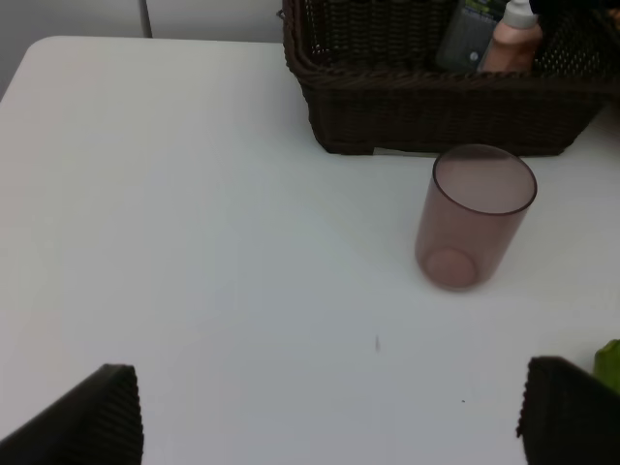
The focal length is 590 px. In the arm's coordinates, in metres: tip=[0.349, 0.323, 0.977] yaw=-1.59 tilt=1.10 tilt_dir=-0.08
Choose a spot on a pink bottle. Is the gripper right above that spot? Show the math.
Pink bottle: at (517, 34)
Going straight down, the gripper lands: below the picture
Error right in the picture ≈ 0.186 m
Error up in the picture ≈ 0.386 m
Picture right, in the arm's axes = (cos(yaw), sin(yaw)) = (cos(-1.59), sin(-1.59)) = (-0.019, -1.000)
Picture up, in the arm's axes = (-sin(yaw), cos(yaw)) = (1.000, -0.019)
Move = error right · picture right + error up · picture up = 0.186 · (-0.019, -1.000) + 0.386 · (1.000, -0.019) = (0.382, -0.193) m
New position = tip + move = (0.349, 0.323) + (0.382, -0.193) = (0.731, 0.130) m
Distance to move = √(0.382² + (-0.193)²) = 0.428 m
Lined up (within 0.02 m)? 0.428 ≥ 0.02, so no
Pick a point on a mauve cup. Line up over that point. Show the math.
Mauve cup: at (482, 189)
Going straight down, the gripper lands: below the picture
Error right in the picture ≈ 0.141 m
Error up in the picture ≈ 0.240 m
Picture right, in the arm's axes = (cos(yaw), sin(yaw)) = (cos(-1.59), sin(-1.59)) = (-0.019, -1.000)
Picture up, in the arm's axes = (-sin(yaw), cos(yaw)) = (1.000, -0.019)
Move = error right · picture right + error up · picture up = 0.141 · (-0.019, -1.000) + 0.240 · (1.000, -0.019) = (0.237, -0.146) m
New position = tip + move = (0.349, 0.323) + (0.237, -0.146) = (0.586, 0.177) m
Distance to move = √(0.237² + (-0.146)²) = 0.278 m
Already lined up (within 0.02 m)? 0.278 ≥ 0.02, so no
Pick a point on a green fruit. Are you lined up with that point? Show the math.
Green fruit: at (604, 367)
Going straight down, the gripper lands: below the picture
Error right in the picture ≈ 0.215 m
Error up in the picture ≈ 0.125 m
Picture right, in the arm's axes = (cos(yaw), sin(yaw)) = (cos(-1.59), sin(-1.59)) = (-0.019, -1.000)
Picture up, in the arm's axes = (-sin(yaw), cos(yaw)) = (1.000, -0.019)
Move = error right · picture right + error up · picture up = 0.215 · (-0.019, -1.000) + 0.125 · (1.000, -0.019) = (0.121, -0.217) m
New position = tip + move = (0.349, 0.323) + (0.121, -0.217) = (0.470, 0.106) m
Distance to move = √(0.121² + (-0.217)²) = 0.248 m
Lined up (within 0.02 m)? 0.248 ≥ 0.02, so no
